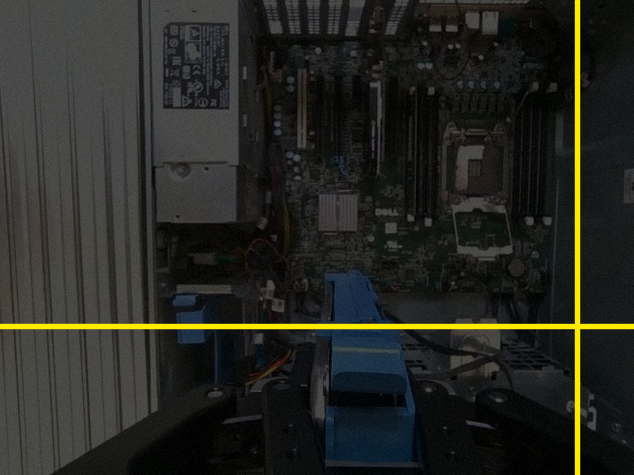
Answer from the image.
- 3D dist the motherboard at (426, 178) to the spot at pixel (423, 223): 2.0 inches
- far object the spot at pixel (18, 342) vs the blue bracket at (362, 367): the spot at pixel (18, 342)
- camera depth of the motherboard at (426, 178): 17.3 inches
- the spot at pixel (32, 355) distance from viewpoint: 18.7 inches
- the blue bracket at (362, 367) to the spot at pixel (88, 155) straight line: 19.0 inches
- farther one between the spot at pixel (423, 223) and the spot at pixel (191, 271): the spot at pixel (423, 223)
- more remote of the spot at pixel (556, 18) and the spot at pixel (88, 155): the spot at pixel (88, 155)
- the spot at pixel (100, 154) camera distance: 18.1 inches
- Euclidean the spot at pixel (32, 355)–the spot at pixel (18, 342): 1.0 inches
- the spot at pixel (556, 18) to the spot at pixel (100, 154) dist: 20.6 inches
